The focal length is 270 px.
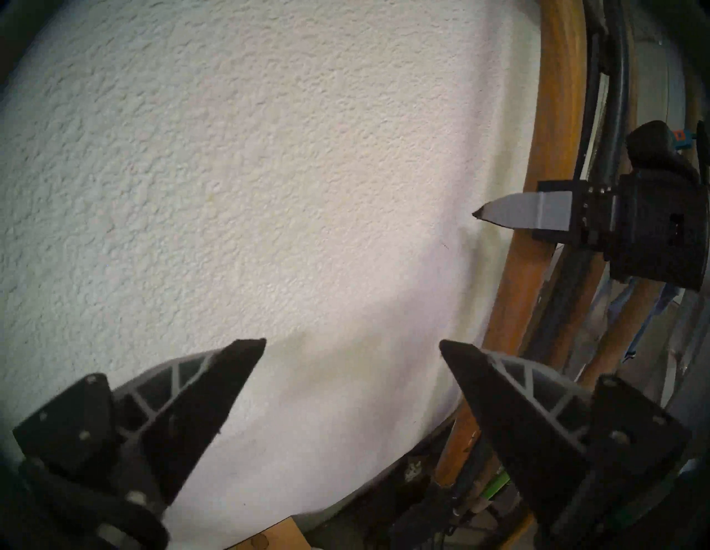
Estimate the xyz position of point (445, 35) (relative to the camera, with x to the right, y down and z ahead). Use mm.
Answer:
(63, -163, 157)

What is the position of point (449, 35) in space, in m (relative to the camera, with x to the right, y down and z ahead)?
(0.067, -0.165, 0.159)

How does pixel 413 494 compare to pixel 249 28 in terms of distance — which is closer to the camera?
pixel 249 28

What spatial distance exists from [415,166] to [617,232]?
0.139m

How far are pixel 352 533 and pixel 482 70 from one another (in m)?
0.801

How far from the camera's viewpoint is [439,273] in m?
0.292

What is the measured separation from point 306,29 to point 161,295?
0.151 m

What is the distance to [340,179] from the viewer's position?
164 millimetres

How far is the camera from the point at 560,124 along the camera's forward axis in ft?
0.528

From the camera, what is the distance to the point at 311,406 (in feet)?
0.858

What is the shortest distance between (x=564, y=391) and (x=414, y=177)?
0.174 meters

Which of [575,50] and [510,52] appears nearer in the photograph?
[575,50]

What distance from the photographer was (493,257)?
366mm

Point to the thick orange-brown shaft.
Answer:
(553, 115)

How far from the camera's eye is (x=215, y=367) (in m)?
0.079

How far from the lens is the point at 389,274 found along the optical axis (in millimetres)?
238

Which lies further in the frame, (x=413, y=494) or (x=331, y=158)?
(x=413, y=494)

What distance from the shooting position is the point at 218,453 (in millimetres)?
210
